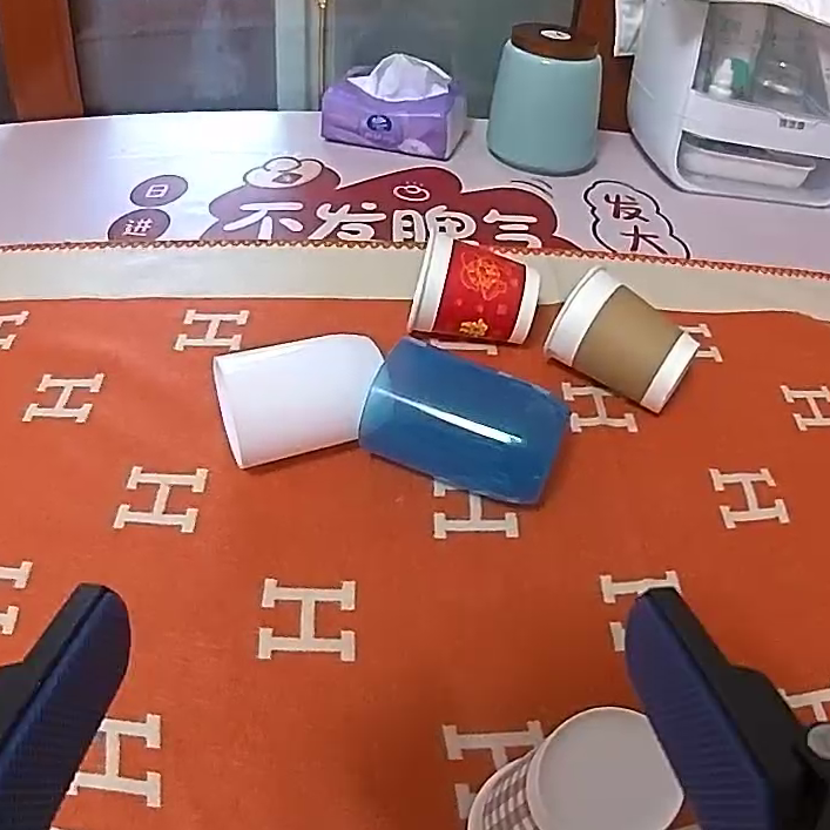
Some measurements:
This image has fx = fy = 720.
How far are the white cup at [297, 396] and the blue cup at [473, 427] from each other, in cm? ~9.4 cm.
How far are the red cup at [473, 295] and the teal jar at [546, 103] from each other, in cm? ~30.1 cm.
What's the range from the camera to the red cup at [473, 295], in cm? ~45.6 cm.
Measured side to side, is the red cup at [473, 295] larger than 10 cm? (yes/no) No.
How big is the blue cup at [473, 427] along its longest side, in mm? ~101 mm.
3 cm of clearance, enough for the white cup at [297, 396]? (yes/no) No.
